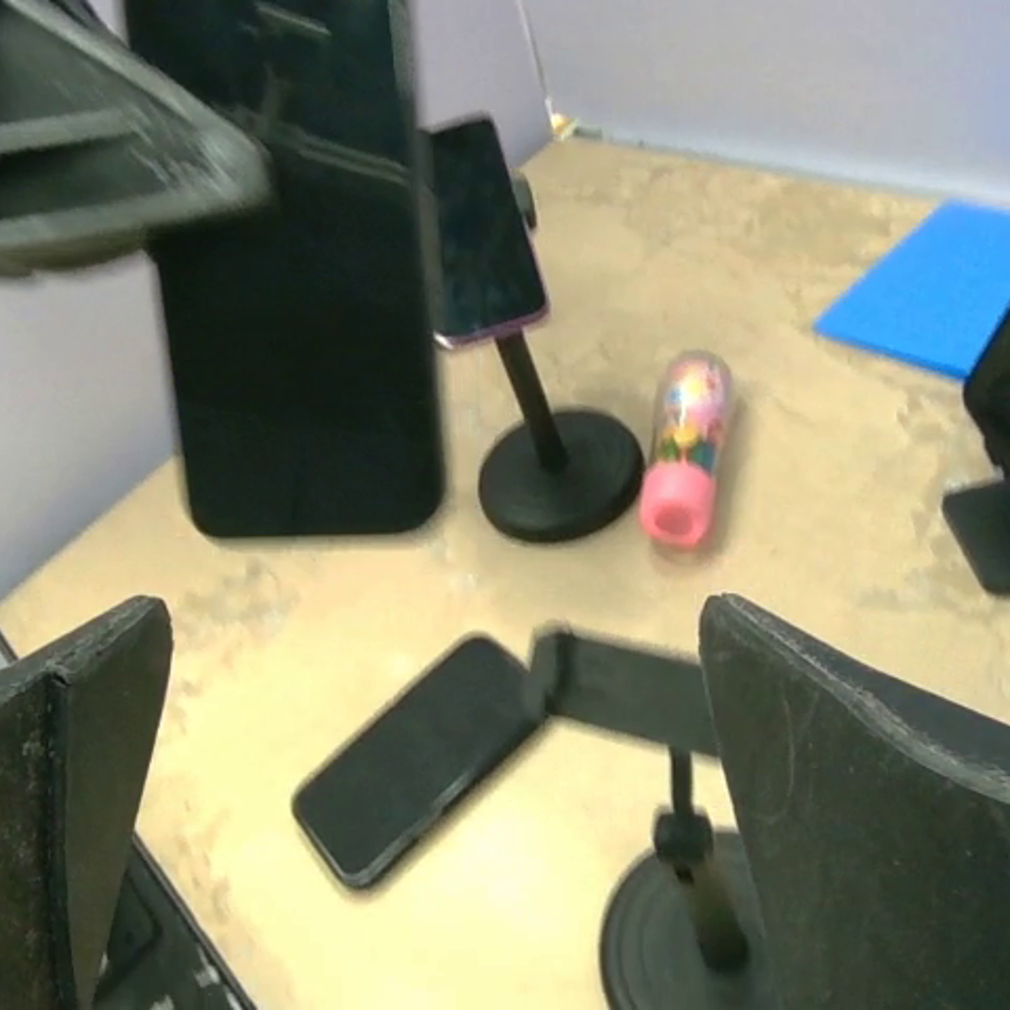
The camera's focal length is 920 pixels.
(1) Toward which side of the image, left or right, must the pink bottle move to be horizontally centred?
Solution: left
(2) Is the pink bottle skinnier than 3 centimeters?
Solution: no
